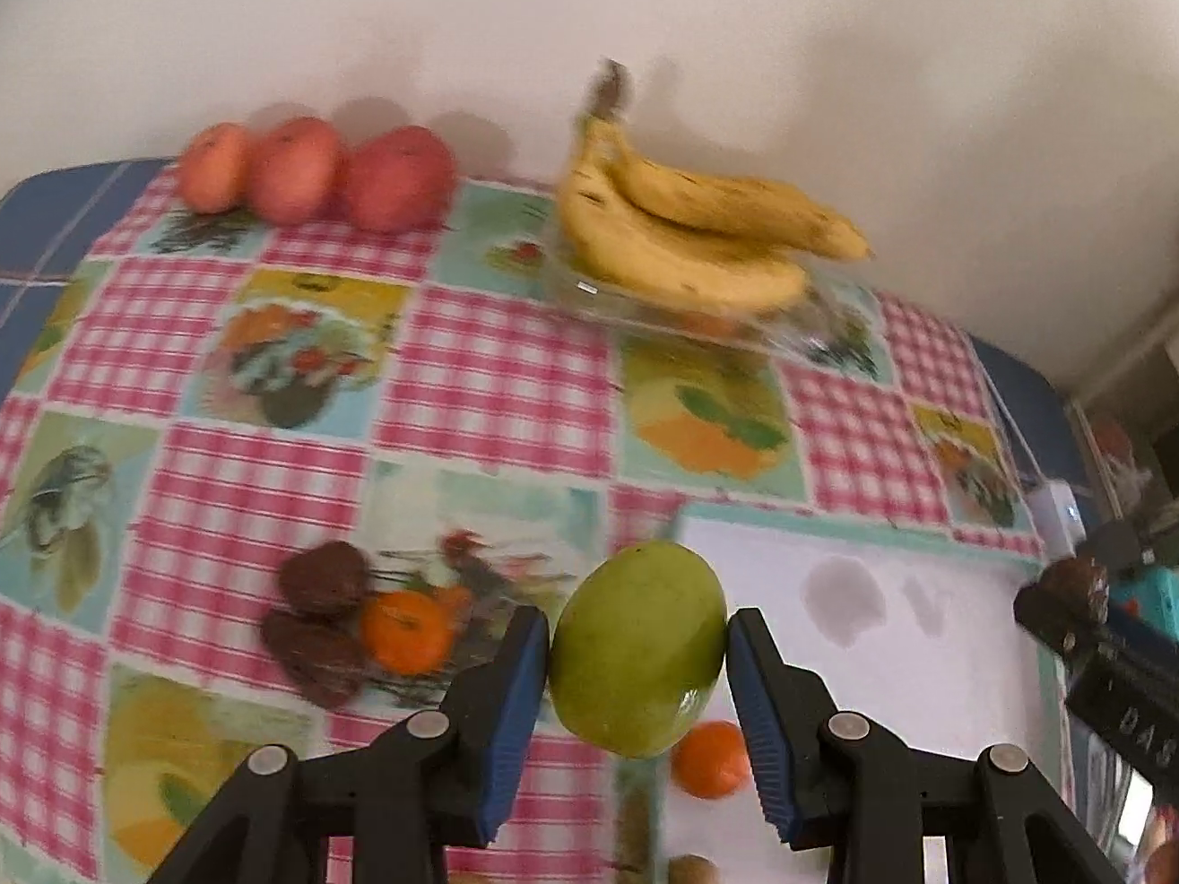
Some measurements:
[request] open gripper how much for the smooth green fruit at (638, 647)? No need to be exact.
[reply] Around 4 cm, I'd say.
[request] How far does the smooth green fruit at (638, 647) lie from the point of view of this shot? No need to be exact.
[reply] Roughly 11 cm from the viewpoint.
